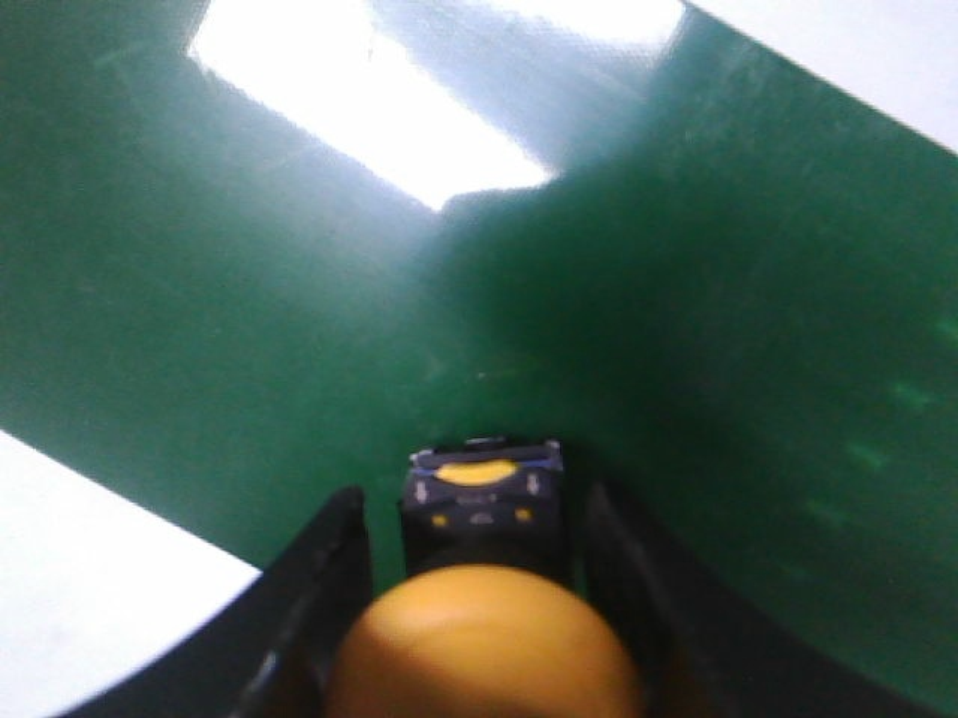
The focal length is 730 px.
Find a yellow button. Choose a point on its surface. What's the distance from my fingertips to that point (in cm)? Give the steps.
Where the fingertips would meet: pixel (493, 543), depth ≈ 11.7 cm
Yellow button: pixel (481, 471), depth ≈ 11.8 cm
Forward = object depth - fingertip depth = 11.8 - 11.7 = 0.1 cm
Right of the fingertips ≈ -0.2 cm
Down from the fingertips ≈ -1.1 cm
Total distance = √(forward² + right² + down²) = √(0.1² + (-0.2)² + (-1.1)²) = 1.1 cm
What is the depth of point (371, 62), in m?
0.152
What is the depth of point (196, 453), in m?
0.169
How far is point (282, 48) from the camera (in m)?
0.153
